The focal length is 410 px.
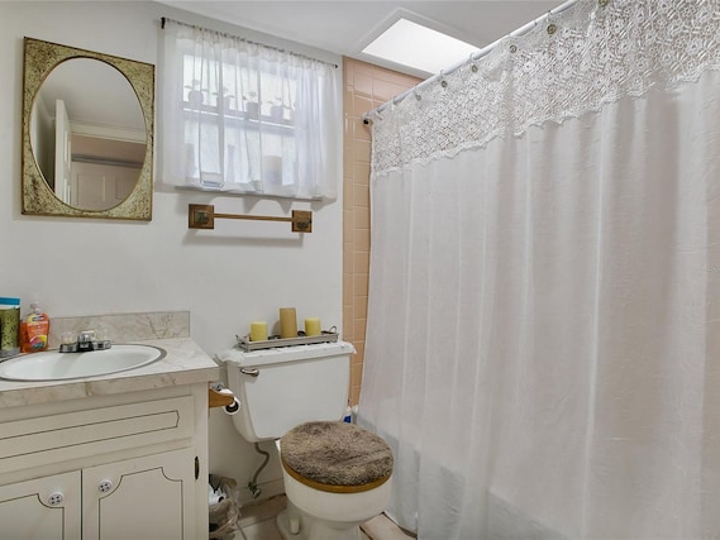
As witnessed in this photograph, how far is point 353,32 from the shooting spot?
1.83 m

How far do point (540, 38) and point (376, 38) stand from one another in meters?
0.85

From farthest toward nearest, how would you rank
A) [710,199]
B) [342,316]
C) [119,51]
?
[342,316] > [119,51] > [710,199]

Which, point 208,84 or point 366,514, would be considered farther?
point 208,84

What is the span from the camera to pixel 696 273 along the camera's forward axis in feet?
3.06

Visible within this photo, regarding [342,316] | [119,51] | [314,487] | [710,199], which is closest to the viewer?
[710,199]

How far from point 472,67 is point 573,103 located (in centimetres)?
45

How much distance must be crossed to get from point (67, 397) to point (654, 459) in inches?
56.4

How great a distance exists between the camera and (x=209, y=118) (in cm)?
170

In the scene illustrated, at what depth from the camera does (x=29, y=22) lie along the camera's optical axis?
56.0 inches

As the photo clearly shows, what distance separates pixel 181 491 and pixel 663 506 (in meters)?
1.25

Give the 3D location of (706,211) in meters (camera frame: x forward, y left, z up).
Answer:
(0.91, -0.75, 0.13)

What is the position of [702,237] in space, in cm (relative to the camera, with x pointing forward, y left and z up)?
(92, -75, 7)

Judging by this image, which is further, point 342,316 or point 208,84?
point 342,316

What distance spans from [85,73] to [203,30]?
1.60ft

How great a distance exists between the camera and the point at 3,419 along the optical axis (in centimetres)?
97

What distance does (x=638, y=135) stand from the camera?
1031mm

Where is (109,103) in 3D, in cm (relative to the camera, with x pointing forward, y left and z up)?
(155, 96, 64)

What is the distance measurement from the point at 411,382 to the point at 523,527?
0.64 meters

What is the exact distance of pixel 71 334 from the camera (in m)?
1.46

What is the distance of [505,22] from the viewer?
1.80 m

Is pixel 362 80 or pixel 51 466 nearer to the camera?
pixel 51 466

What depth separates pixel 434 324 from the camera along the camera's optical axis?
1.65 metres
